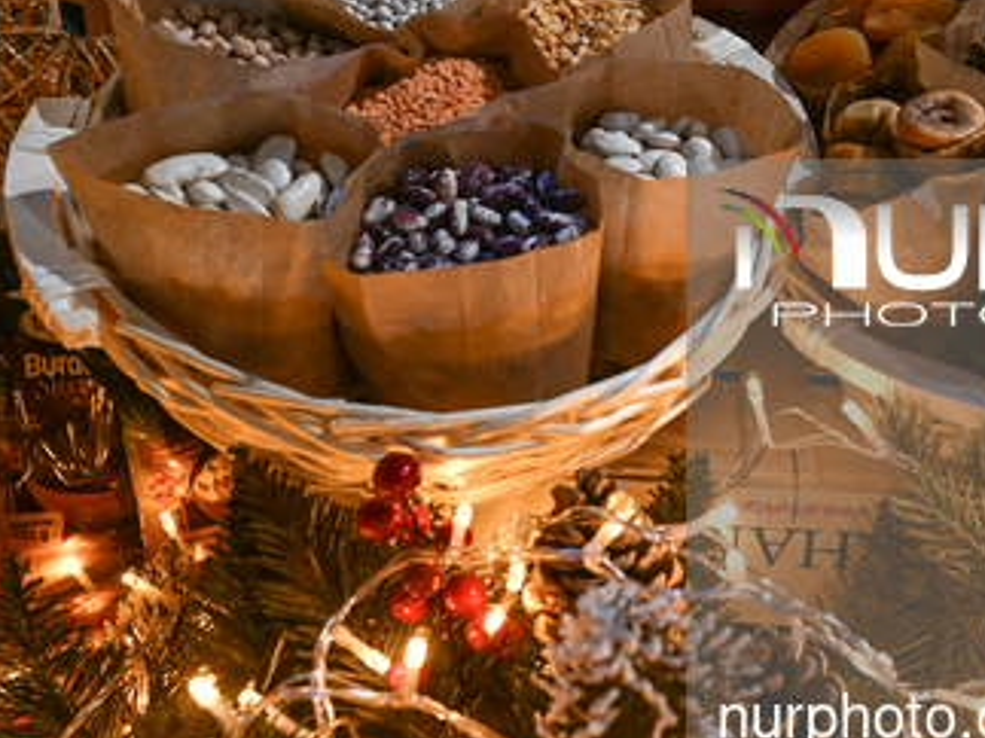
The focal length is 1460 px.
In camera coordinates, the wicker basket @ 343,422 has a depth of 65.4cm.
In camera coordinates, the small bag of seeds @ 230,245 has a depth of 67.3cm.
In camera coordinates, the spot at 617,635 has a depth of 50.3cm.
